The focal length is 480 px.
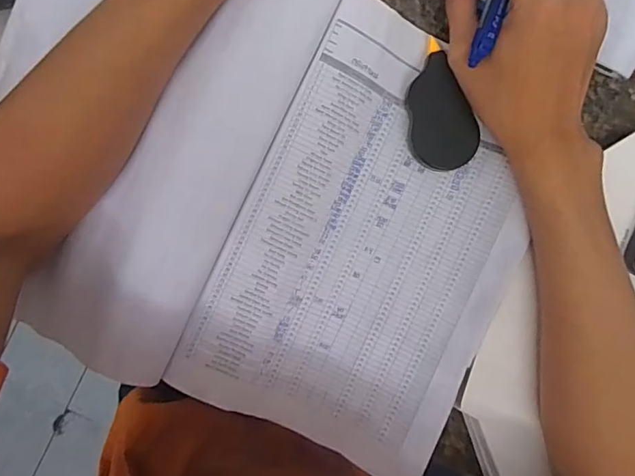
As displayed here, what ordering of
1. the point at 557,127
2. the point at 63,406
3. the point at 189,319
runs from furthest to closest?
the point at 63,406, the point at 189,319, the point at 557,127

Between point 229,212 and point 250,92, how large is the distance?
0.081 metres

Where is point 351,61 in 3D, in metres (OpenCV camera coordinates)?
(0.023, -0.120, 0.317)

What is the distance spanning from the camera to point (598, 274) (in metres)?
0.302

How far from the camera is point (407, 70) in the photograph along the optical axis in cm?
33.1

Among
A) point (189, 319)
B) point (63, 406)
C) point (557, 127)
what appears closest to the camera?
point (557, 127)

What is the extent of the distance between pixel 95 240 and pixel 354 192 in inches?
7.00

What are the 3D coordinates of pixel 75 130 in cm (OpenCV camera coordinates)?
(-13.9, -6.2, 27.1)

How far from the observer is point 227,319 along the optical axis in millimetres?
333

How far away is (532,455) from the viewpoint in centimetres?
36.8

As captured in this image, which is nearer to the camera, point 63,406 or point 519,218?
point 519,218

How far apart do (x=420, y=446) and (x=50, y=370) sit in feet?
3.806

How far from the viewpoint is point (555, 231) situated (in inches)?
12.21

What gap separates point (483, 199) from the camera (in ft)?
1.130

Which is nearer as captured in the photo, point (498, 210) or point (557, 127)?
point (557, 127)

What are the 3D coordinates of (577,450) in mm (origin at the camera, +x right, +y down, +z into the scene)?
(159, 128, 310)

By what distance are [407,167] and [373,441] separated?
19.5 cm

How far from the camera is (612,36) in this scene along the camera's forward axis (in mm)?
329

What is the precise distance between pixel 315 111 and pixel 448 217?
0.402 feet

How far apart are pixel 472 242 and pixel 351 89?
0.137m

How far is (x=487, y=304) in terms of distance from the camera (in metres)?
0.343

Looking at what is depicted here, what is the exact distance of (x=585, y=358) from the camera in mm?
307

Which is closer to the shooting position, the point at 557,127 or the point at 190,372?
the point at 557,127
